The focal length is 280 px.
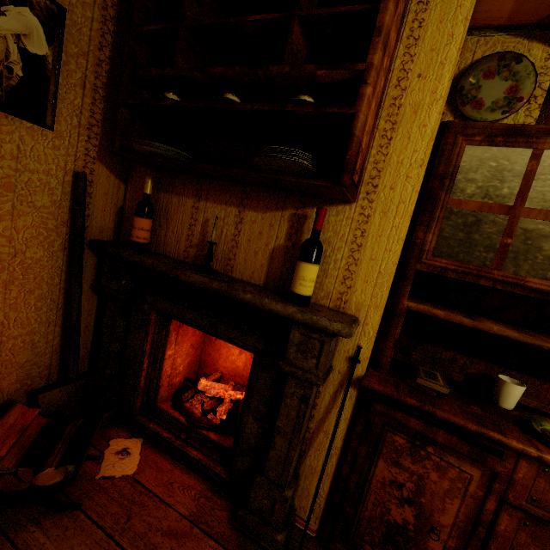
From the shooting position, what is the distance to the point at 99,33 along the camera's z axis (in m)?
1.56

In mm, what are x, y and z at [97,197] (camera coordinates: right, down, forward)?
(-1152, -505, 1785)

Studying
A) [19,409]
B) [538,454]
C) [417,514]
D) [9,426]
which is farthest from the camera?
[19,409]

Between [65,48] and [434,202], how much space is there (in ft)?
6.68

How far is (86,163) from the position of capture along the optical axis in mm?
1673

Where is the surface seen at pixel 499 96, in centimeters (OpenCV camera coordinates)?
(126, -100, 154)

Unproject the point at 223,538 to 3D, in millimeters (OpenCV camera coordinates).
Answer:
(-257, 1325, 1384)

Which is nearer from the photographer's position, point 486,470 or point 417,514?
point 486,470

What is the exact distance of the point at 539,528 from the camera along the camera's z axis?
3.55 ft

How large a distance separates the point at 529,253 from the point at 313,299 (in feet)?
3.07

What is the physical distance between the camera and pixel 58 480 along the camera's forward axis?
1350 millimetres

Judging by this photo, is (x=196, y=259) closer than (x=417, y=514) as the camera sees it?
No

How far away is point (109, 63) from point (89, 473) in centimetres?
238

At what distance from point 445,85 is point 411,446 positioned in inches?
62.2

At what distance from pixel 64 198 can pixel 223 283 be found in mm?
1110

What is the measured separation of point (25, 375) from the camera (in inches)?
66.2

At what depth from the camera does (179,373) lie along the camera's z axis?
7.09 ft

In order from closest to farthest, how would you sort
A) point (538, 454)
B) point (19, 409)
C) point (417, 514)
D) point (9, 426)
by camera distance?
point (538, 454)
point (417, 514)
point (9, 426)
point (19, 409)

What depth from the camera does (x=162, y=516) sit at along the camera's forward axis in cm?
142

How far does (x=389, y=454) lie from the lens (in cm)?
128

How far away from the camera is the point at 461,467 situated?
112 centimetres

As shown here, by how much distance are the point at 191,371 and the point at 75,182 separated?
1.59m
